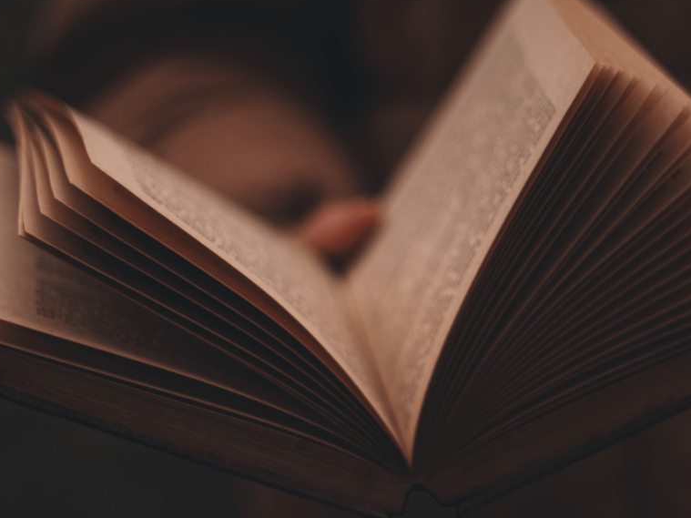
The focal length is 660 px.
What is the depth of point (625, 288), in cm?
13.9
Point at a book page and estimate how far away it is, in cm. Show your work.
Location: (221, 245)
Endpoints: (36, 102), (394, 438)
Apparent size = sqrt((394 - 36)^2 + (438 - 102)^2) = 491 px
Actual size: about 11.0 cm
Depth = focal length * actual size / apparent size = 660 * 11.0 / 491 = 14.8 cm
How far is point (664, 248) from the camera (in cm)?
13.7
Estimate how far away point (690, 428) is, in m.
0.203
